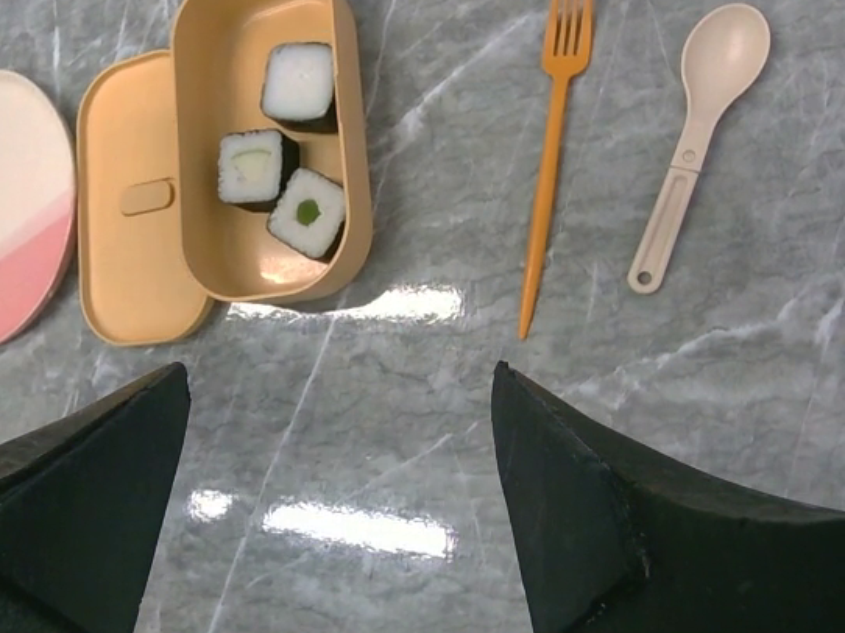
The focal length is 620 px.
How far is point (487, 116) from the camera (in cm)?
32.0
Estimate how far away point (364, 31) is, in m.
0.351
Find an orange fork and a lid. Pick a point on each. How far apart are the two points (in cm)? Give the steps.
Orange fork: at (569, 22), depth ≈ 30.6 cm
Lid: at (139, 295), depth ≈ 38.8 cm
Gap in the image plane ≈ 28.0 cm
Depth gap = 38.8 − 30.6 = 8.2 cm
Distance = √(gap in the image plane² + depth gap²) = √(28.0² + 8.2²) = 29.2 cm
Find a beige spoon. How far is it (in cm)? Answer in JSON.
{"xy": [725, 50], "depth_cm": 27.1}
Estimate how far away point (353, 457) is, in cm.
33.3
